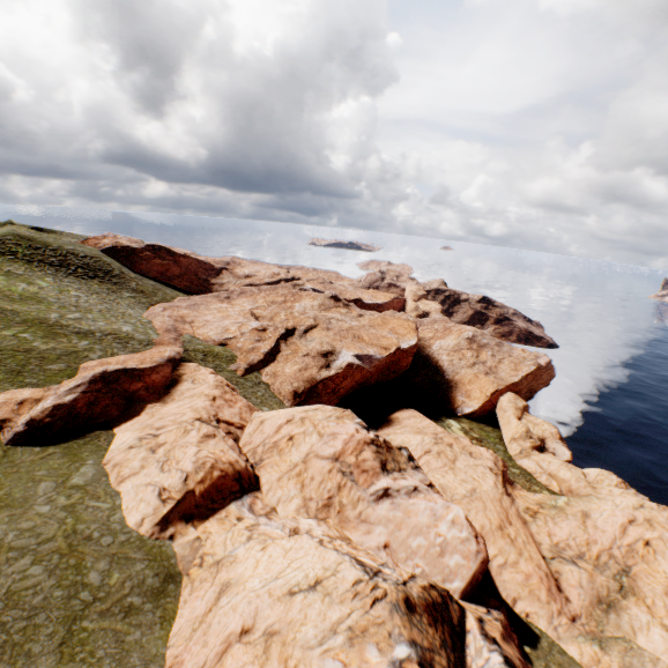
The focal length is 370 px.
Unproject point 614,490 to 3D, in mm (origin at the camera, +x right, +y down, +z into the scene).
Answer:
(29532, 16549, 37897)

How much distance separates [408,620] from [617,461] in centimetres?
5171

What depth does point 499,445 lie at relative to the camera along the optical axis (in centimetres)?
4637

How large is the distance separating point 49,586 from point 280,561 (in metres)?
8.71

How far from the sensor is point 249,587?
531 inches

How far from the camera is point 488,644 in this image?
1298cm

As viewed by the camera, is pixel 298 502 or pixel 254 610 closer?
pixel 254 610

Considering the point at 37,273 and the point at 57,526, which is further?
the point at 37,273

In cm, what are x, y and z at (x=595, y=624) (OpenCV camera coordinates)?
(1572, 1747, 2151)

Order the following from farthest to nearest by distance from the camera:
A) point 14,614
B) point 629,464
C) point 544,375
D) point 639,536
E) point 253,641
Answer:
point 544,375, point 629,464, point 639,536, point 14,614, point 253,641

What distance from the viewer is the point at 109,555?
16219 mm

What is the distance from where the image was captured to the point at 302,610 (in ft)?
39.3

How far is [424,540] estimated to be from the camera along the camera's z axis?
807 inches

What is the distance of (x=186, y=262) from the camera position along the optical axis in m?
74.0

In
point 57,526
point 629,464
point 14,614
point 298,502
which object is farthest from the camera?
point 629,464

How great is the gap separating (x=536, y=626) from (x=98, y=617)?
22.4 meters

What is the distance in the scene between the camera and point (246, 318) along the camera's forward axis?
54.1m

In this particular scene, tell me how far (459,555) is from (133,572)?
1608cm

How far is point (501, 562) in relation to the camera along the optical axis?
23290mm

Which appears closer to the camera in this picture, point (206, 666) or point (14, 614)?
point (206, 666)

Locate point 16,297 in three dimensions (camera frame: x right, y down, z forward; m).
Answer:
(-32.90, -3.70, 39.38)

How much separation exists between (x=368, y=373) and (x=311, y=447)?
20.7m

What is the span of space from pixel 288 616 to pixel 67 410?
2070 centimetres
